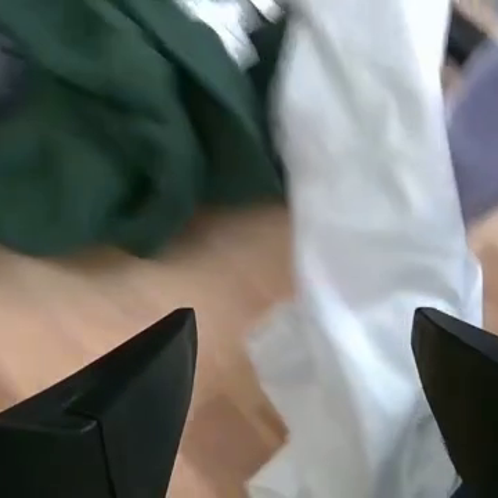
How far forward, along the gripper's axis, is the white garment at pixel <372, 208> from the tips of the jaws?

4.2 in in the pointing direction.

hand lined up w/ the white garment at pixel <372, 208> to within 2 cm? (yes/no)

no

